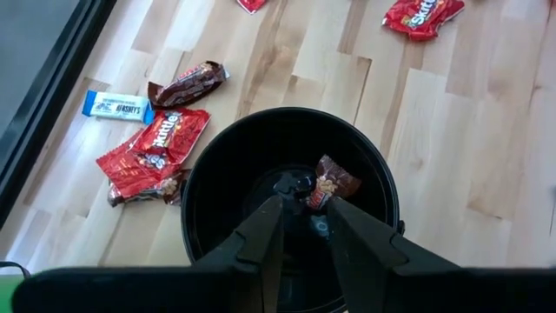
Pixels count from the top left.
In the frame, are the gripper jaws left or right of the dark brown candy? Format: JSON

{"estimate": "left"}

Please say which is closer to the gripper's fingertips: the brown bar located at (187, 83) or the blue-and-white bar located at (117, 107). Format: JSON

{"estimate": "brown bar"}

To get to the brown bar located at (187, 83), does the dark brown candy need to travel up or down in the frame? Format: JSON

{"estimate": "up"}

